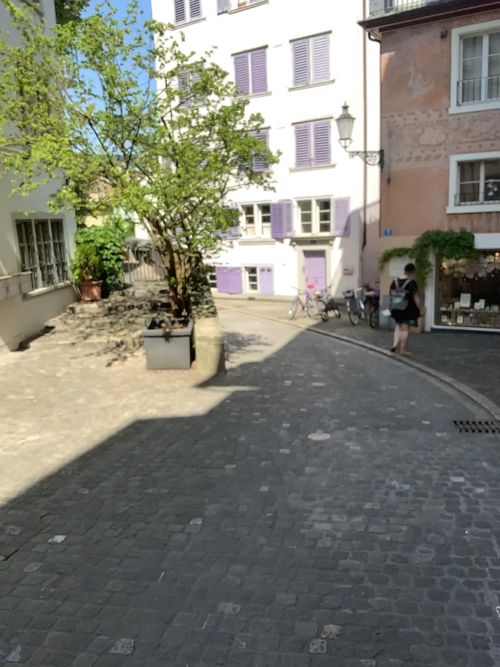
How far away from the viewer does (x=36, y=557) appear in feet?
9.75

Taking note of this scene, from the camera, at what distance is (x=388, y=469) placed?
402 cm

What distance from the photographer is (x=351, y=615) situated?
2.35 metres

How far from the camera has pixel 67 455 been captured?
457cm

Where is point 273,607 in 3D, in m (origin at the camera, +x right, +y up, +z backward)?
(0.10, -1.20, -2.44)

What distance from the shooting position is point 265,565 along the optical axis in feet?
9.14

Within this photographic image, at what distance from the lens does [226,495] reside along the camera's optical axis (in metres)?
3.67

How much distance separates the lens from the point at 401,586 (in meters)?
2.55

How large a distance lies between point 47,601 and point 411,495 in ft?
7.19

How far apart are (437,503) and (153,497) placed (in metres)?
1.79

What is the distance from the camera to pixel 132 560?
2.89 meters

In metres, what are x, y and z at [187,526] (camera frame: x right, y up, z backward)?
(-0.37, -1.12, -3.24)

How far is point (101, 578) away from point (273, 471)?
161 centimetres

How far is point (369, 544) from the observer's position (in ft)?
9.66

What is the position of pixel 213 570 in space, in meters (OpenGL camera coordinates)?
(-0.18, -1.17, -2.76)
